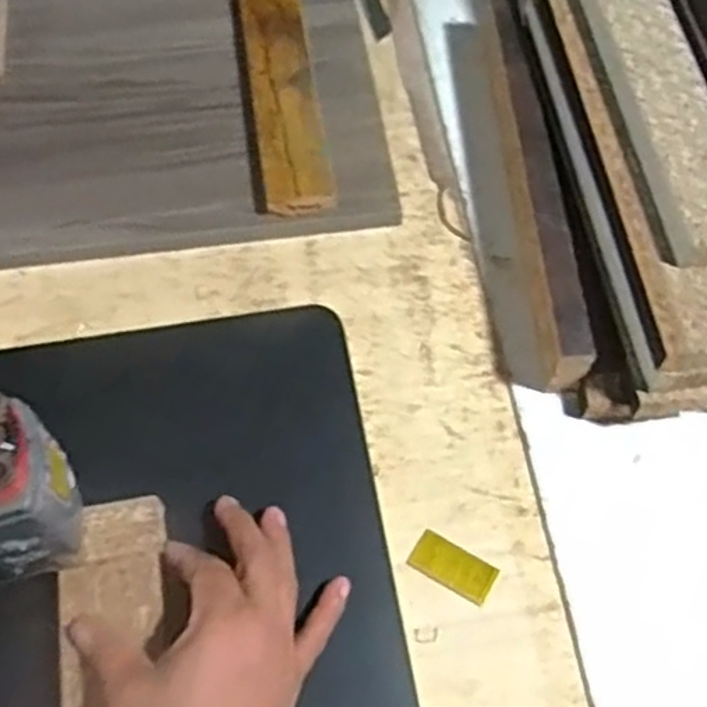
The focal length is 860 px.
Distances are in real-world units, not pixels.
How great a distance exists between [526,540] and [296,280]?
0.732ft

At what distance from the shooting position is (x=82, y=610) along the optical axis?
445 mm

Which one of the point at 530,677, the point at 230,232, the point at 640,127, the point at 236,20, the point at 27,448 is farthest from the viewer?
the point at 236,20

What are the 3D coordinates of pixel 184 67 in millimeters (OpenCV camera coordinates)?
(-126, -214, 654)

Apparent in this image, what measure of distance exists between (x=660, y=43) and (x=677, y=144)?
8.3cm

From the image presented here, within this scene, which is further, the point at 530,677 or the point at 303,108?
the point at 303,108

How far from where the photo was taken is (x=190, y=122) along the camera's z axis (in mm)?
628

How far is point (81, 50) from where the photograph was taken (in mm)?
659

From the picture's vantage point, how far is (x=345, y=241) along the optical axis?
59.2cm

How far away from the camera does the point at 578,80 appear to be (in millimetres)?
558

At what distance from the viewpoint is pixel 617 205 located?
511 mm

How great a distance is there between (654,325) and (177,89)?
0.386 meters

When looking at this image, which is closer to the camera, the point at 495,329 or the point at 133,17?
the point at 495,329

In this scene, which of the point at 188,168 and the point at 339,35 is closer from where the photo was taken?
the point at 188,168

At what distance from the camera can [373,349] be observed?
0.553 m

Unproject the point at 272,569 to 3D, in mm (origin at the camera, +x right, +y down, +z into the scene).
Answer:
(-40, 109, 440)

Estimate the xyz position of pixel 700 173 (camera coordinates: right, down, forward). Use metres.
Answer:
(0.203, -0.105, 0.495)

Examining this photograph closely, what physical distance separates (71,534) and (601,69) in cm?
42.1

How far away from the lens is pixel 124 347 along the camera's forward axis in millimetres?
577

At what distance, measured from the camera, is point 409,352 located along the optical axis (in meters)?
0.552

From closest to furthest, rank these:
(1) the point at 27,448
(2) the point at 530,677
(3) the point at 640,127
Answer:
(1) the point at 27,448 < (2) the point at 530,677 < (3) the point at 640,127

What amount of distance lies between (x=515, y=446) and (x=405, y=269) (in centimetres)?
14.3

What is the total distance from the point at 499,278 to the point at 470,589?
20.8 centimetres
